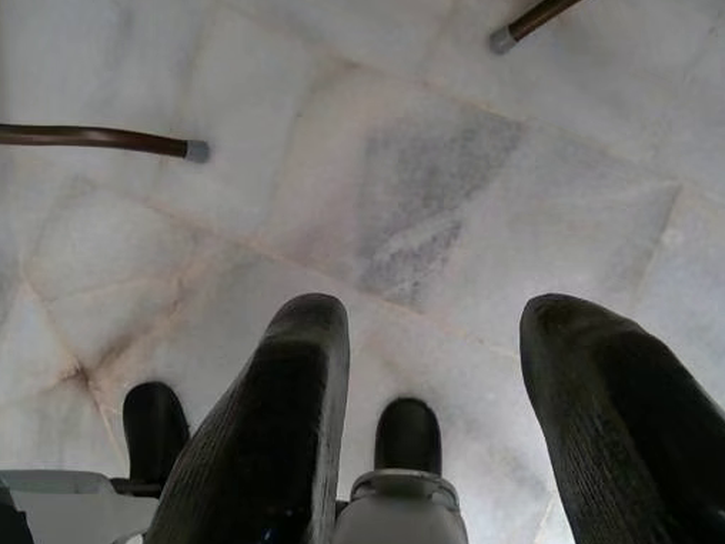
Q1. which one closer to camera, the point at (x=544, y=530) or the point at (x=671, y=387)?
A1. the point at (x=671, y=387)

Q2. Tell me the distance between the point at (x=637, y=216) and the point at (x=612, y=281). I need it in mm.
A2. about 78 millimetres

Q3. The point at (x=612, y=281) — depth in mm?
A3. about 628 millimetres

Q4. What is the Euclidean distance between the point at (x=544, y=530) and the point at (x=384, y=183) in mm?
A4. about 415 millimetres

Q5. what depth is the point at (x=637, y=216) at
I need it in mm.
A5. about 633 millimetres

